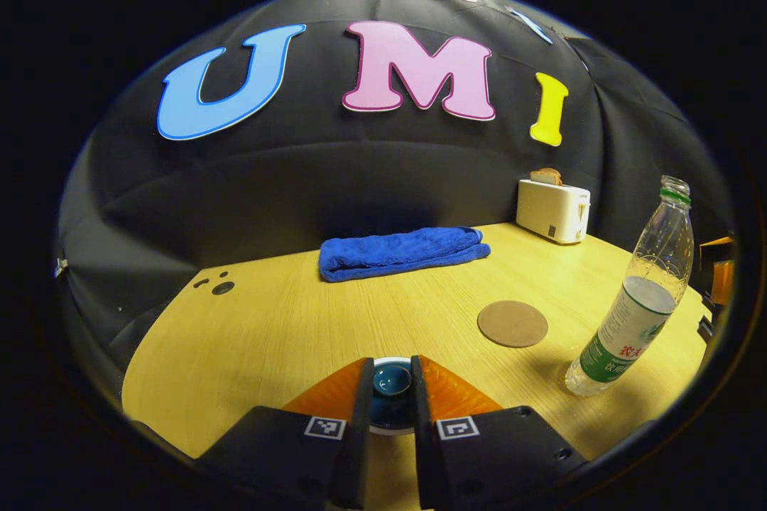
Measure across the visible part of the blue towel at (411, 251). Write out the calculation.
Real size: about 32.6 cm
Edges: (319, 262), (481, 243)
Size in pixels = sqrt((481 - 319)^2 + (262 - 243)^2) = 163 px
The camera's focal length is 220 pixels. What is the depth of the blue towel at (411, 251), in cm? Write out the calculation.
Depth = focal length * real size / size in pixels = 220 * 32.6 / 163 = 44.0 cm
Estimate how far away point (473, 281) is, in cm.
34.9
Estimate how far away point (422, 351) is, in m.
0.225
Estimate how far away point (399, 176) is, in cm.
45.2
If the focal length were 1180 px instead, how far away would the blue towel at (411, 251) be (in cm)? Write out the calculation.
Depth = focal length * real size / size in pixels = 1180 * 32.6 / 163 = 236.0 cm
